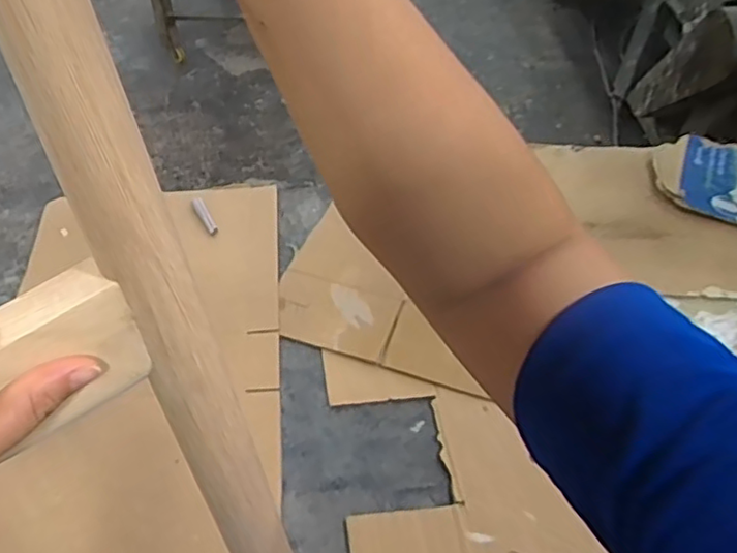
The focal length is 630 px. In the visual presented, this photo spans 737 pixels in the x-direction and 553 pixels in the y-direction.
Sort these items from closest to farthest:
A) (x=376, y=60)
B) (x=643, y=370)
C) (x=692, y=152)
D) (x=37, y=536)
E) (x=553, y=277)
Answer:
(x=376, y=60) < (x=643, y=370) < (x=553, y=277) < (x=37, y=536) < (x=692, y=152)

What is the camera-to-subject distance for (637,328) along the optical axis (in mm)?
290

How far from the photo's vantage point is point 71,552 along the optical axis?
88.2cm

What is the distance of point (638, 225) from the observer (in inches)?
51.64

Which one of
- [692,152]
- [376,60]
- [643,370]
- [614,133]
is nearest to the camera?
[376,60]

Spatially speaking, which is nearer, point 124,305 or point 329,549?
point 124,305

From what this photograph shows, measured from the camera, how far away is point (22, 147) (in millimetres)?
2531

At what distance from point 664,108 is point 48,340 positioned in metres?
2.184

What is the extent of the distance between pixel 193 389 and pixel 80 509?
2.529 ft

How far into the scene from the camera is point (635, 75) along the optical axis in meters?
2.413

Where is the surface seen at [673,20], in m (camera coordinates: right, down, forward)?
(0.997, -0.855, 2.224)

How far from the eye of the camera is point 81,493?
92.7cm

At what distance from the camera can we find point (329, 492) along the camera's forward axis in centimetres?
97.0

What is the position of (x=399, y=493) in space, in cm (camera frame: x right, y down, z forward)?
(4.1, 32.3, 97.6)

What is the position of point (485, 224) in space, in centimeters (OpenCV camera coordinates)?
(5.2, -2.4, 29.7)

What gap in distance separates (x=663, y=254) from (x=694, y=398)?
3.502 ft

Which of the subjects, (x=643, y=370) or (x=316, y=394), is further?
(x=316, y=394)

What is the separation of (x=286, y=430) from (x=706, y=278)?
2.627 ft

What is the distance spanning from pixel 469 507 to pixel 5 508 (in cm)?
70.1

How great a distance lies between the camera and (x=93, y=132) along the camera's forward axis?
0.219m

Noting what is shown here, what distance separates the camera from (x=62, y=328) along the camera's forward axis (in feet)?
0.829

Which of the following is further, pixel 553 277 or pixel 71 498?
pixel 71 498

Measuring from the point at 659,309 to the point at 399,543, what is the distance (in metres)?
0.707
